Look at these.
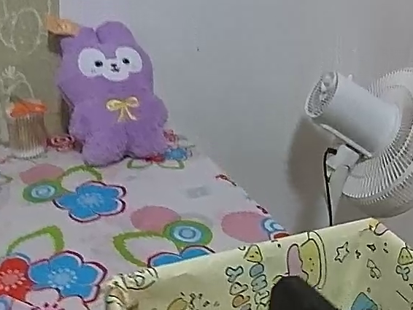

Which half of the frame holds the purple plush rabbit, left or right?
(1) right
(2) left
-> (2) left
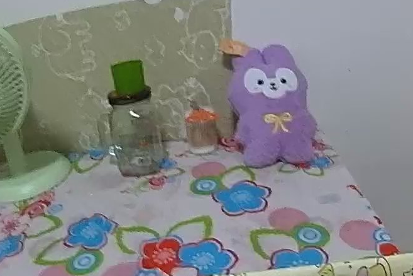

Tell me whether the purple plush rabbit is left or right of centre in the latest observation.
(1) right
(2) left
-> (1) right
